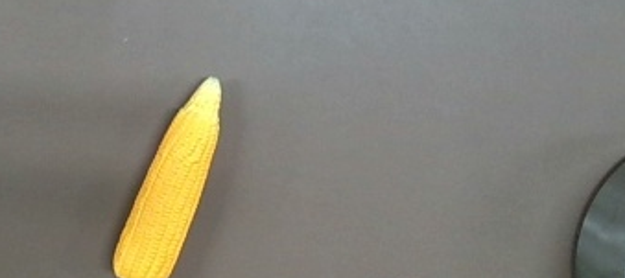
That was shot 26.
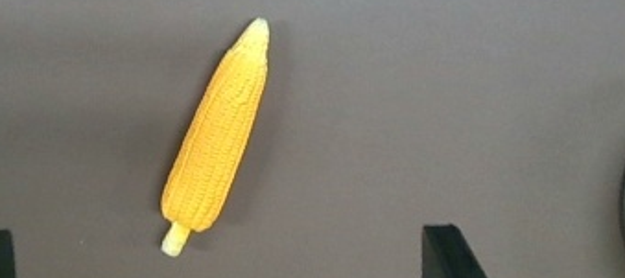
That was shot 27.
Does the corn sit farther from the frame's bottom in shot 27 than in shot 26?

Yes.

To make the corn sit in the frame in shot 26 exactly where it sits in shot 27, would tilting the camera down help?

Yes.

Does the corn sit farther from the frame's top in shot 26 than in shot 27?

Yes.

